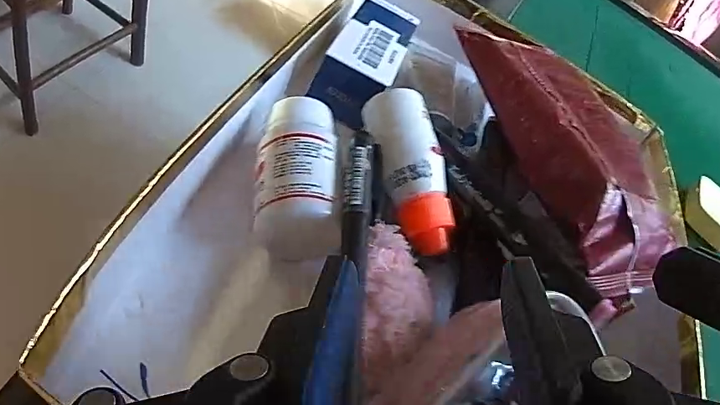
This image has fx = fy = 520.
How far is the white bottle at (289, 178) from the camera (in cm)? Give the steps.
Physical size ≈ 2.9 cm
Endpoints: (255, 178), (336, 178)
Size in the image = 336 − 255 = 81 px
Depth = focal length × physical size / size in the image = 520 × 2.9 / 81 = 18.6 cm
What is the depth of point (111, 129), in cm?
107.9
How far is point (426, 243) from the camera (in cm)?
20.0
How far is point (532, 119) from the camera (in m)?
0.250
